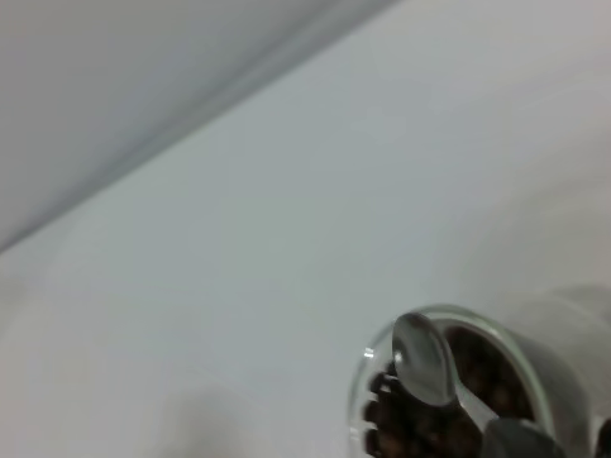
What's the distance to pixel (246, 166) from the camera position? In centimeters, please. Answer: The distance between the lens and pixel (246, 166) is 49.0 cm.
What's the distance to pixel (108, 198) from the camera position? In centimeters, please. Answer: The distance between the lens and pixel (108, 198) is 64.8 cm.
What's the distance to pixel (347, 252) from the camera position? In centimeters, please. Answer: The distance between the lens and pixel (347, 252) is 40.5 cm.
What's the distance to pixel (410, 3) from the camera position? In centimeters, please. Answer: The distance between the lens and pixel (410, 3) is 39.2 cm.
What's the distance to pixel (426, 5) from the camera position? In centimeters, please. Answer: The distance between the lens and pixel (426, 5) is 38.4 cm.
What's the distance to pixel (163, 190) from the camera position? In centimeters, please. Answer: The distance between the lens and pixel (163, 190) is 57.1 cm.
